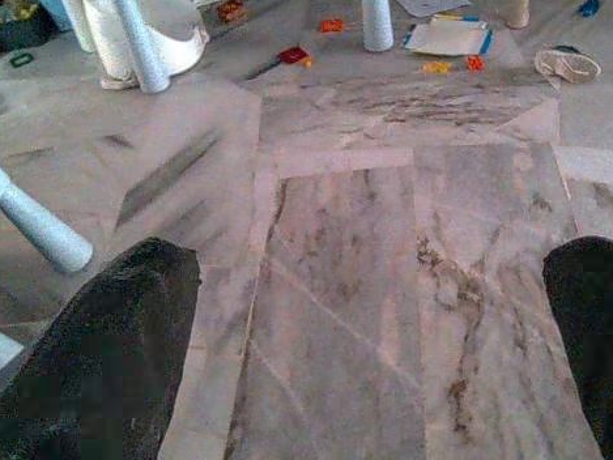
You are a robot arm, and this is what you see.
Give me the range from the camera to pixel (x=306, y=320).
958 mm

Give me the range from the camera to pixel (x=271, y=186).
1206 mm

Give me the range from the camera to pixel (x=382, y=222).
1082 mm

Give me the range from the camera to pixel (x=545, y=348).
856 mm

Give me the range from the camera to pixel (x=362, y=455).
793 mm

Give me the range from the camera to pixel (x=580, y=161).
1116 mm

